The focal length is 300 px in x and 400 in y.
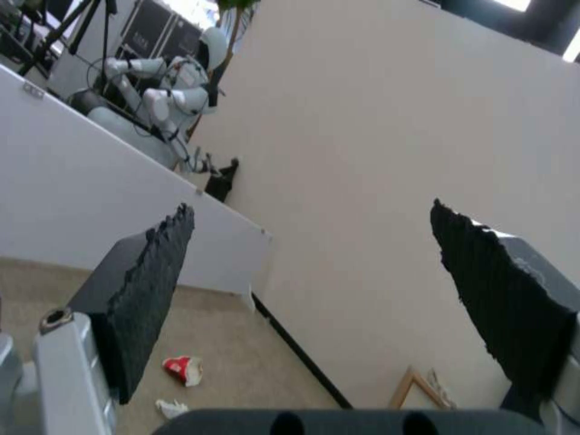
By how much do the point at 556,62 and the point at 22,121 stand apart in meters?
2.50

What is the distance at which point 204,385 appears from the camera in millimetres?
1125

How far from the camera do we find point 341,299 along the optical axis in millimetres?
1995

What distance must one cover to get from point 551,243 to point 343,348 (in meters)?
1.26

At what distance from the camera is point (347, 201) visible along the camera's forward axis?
210.5cm

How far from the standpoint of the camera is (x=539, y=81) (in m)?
1.75

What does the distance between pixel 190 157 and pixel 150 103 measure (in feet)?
1.11

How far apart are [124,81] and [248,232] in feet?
3.29

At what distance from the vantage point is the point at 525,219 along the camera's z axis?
1.68m

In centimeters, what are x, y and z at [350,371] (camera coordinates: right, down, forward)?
(38.2, 74.2, 189.2)

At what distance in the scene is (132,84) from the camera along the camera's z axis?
1820 mm

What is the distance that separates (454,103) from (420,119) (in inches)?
8.24

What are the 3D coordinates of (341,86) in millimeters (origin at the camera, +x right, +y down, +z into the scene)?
(391, -755, 2257)

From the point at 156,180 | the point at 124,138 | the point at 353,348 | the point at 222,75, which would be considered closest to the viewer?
the point at 156,180

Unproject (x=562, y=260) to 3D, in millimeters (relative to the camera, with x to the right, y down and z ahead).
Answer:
(1472, 174, 1588)

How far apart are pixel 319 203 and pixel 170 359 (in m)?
1.38

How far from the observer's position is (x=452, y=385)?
1.68 metres

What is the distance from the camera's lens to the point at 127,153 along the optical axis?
1.06 meters

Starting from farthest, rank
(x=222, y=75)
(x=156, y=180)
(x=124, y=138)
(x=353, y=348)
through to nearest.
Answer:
(x=222, y=75) → (x=353, y=348) → (x=124, y=138) → (x=156, y=180)

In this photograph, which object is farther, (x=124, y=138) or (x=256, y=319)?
(x=256, y=319)

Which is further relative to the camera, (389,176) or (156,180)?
(389,176)

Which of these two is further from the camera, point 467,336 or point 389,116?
point 389,116

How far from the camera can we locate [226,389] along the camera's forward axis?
3.953 feet
